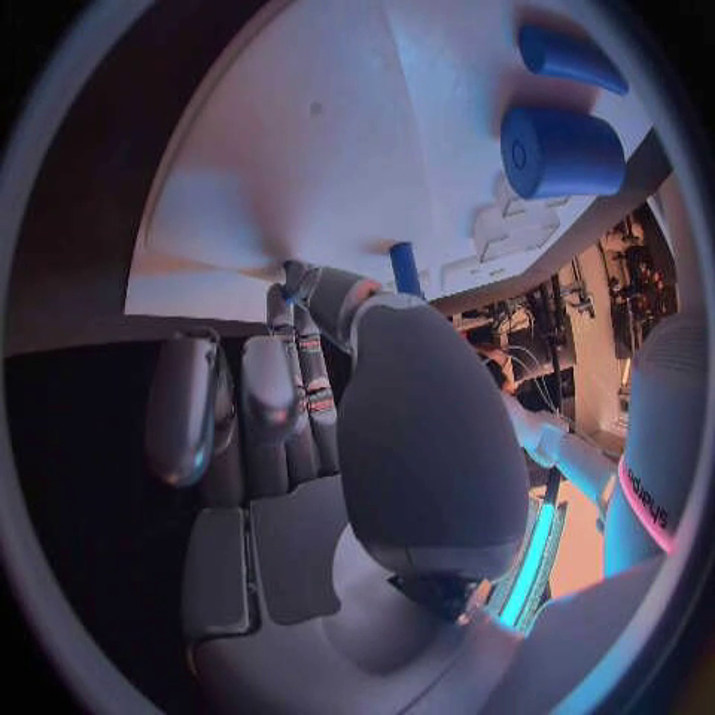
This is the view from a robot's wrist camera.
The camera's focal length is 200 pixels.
The distance between the camera and the peg @ (402,267) comes out to 121 mm.
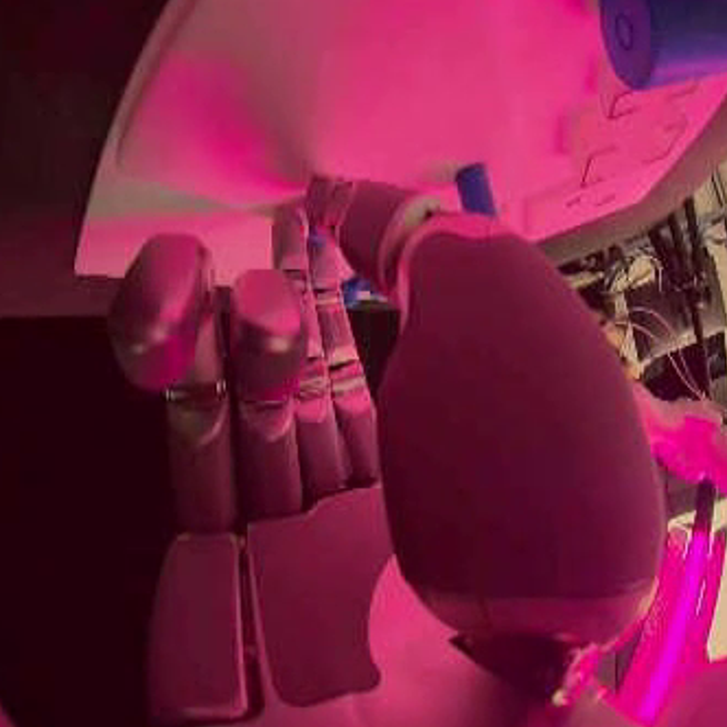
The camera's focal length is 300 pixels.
The distance between the camera and point (307,40) comes out to 55 mm.
